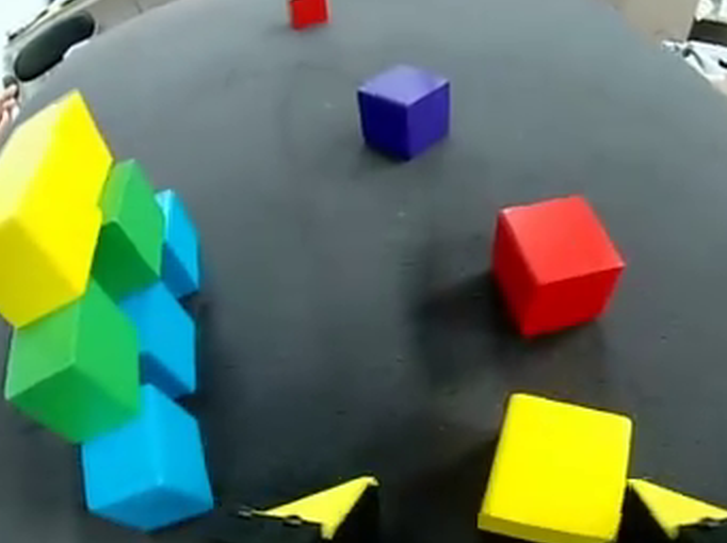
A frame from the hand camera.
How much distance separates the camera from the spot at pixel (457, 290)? 0.155 m
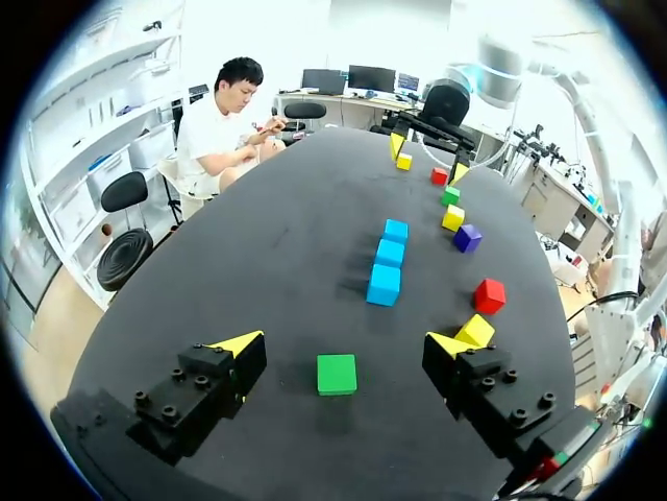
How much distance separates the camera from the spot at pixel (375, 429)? 0.143 m
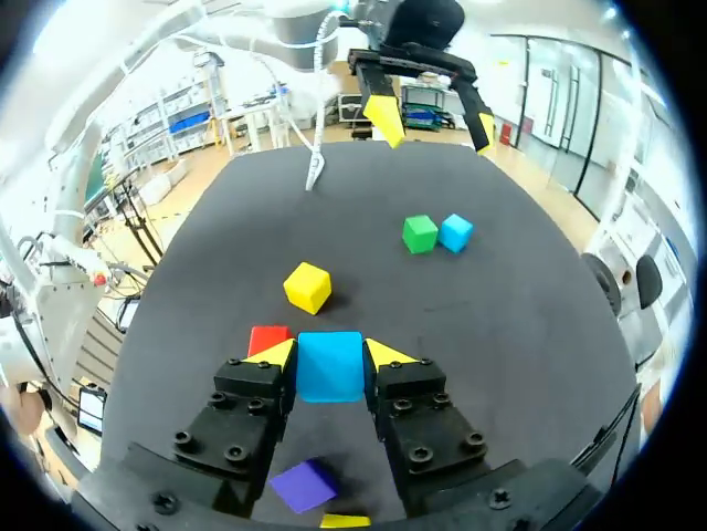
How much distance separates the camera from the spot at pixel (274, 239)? 0.290 m
